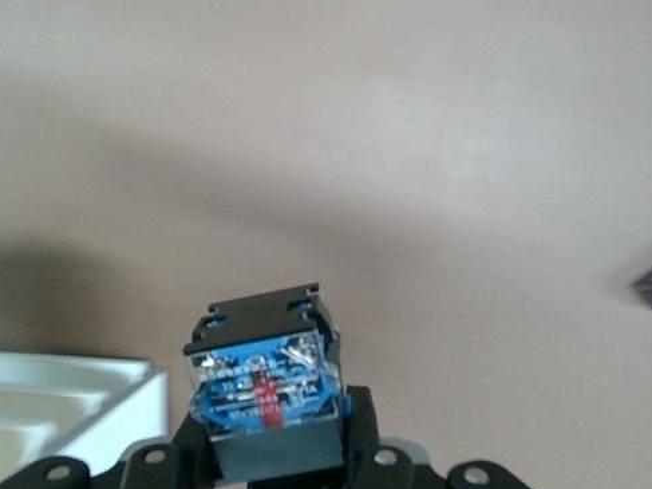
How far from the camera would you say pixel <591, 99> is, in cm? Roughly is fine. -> 41 centimetres
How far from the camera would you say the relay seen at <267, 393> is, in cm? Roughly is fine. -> 13 centimetres
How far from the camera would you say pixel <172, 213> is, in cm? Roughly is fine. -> 47 centimetres
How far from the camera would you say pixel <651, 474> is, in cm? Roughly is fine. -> 45 centimetres
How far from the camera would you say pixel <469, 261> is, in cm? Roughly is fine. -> 44 centimetres
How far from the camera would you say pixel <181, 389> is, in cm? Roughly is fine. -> 50 centimetres
